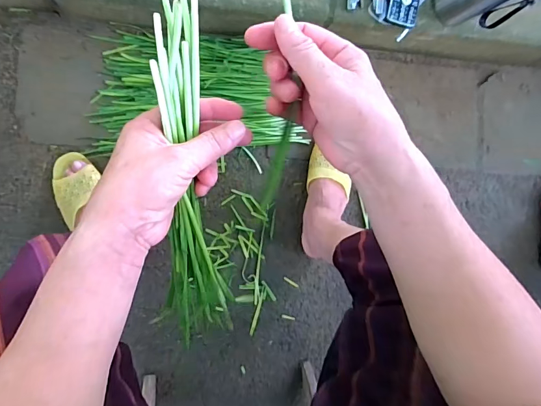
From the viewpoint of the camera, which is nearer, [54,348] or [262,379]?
[54,348]

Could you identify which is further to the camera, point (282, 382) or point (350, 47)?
point (282, 382)

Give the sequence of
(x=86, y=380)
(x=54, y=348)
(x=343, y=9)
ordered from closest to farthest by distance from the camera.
(x=54, y=348) → (x=86, y=380) → (x=343, y=9)

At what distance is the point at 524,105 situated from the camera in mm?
908

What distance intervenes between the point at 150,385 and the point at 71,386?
1.886 feet

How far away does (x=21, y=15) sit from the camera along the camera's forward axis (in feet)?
2.268

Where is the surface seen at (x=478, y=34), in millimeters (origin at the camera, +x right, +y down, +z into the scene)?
(418, -342, 740)

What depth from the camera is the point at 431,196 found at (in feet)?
0.870

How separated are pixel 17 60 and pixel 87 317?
2.234 feet

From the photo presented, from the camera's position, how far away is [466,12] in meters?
0.650

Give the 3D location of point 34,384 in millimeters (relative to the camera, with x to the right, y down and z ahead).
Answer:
(-141, 106, 228)

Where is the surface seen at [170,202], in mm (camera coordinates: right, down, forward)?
(-69, -2, 255)

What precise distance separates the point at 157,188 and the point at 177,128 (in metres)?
0.059

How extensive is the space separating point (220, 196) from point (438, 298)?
1.793 ft

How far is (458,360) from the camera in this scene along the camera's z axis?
286 millimetres

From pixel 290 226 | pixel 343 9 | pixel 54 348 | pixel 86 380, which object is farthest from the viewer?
pixel 290 226

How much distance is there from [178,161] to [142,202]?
36mm

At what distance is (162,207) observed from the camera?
251 mm

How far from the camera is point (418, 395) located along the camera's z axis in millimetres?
367

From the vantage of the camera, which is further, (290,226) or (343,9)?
(290,226)

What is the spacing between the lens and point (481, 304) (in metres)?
0.268

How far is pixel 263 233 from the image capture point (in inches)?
31.18

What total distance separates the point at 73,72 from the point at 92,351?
2.063ft
